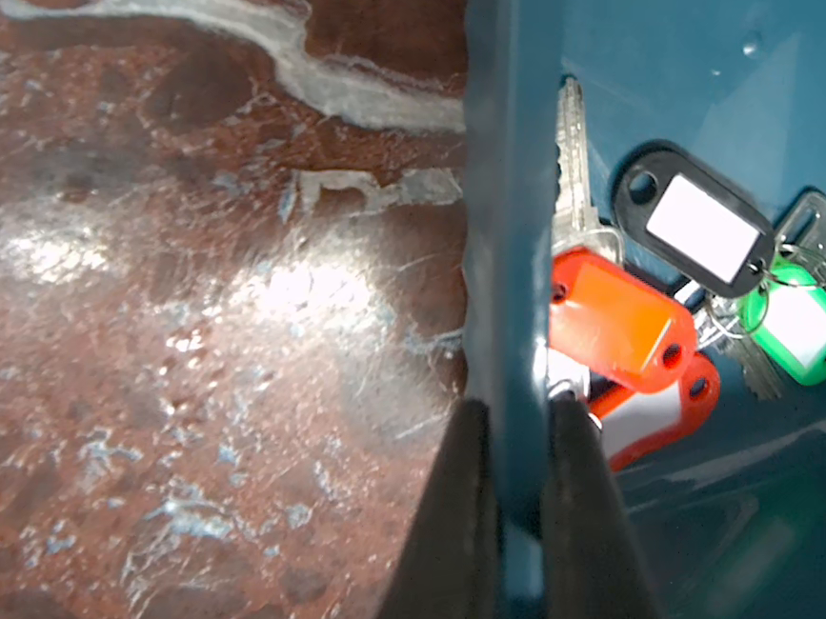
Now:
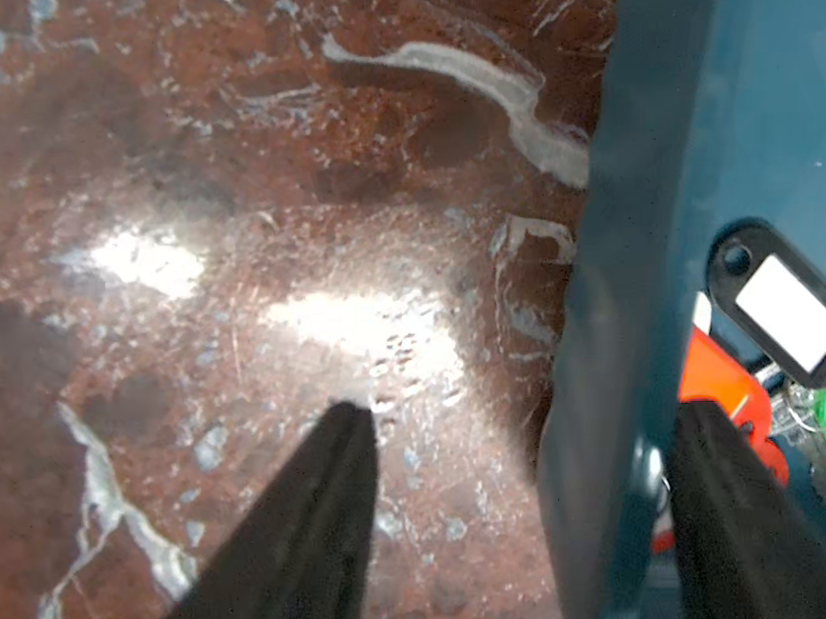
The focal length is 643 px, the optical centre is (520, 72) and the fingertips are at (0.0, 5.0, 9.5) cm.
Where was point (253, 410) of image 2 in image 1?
[13, 444]
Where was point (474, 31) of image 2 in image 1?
out of view
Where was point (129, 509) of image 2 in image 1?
out of view
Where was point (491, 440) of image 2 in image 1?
[322, 416]
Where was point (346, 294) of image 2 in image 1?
[104, 294]
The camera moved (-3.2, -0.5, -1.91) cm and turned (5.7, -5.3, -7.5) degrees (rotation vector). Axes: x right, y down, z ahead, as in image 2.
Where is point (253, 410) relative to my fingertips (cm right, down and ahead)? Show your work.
Match in image 1: (13, 444)
Lens distortion: small
Corrected for the turn = (13, 444) rotated by (-5.7, 5.3, 7.5) degrees = (32, 437)
Disparity in x = 32 - 253 = -221 px
Pixels from centre = 32 - 520 = -488 px
Depth = (focal length · move right - pixels from centre · move ahead) / disparity = (643 · (-3.2) - (-488) · (-1.91)) / (-221) = (-2057.6 - 932.08) / (-221) = -2989.68 / (-221) = 13.5 cm
Right of the camera ≈ -5.6 cm
Down from the camera ≈ 6.7 cm
Offset = (right, down, depth) - fingertips = (-5.6, 6.7, 13.5) - (0.0, 5.0, 9.5) = (-5.6, 1.7, 4.0) cm
Would the fingertips close on that exact spot? no
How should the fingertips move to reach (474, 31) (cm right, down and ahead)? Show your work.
Match in image 1: out of view, so can't triangulate
Depth ≈ 13.6 cm
Right of the camera = (x - centre x) · depth / focal length = (474 - 520) · 13.6 / 643 = -1.0 cm
Down from the camera = (y - centre y) · depth / focal length = (31 - 72) · 13.6 / 643 = -0.9 cm
Offset = (right, down, depth) - fingertips = (-1.0, -0.9, 13.6) - (0.0, 5.0, 9.5) = (-1.0, -5.9, 4.1) cm
Would the fingertips close on that exact spot? no
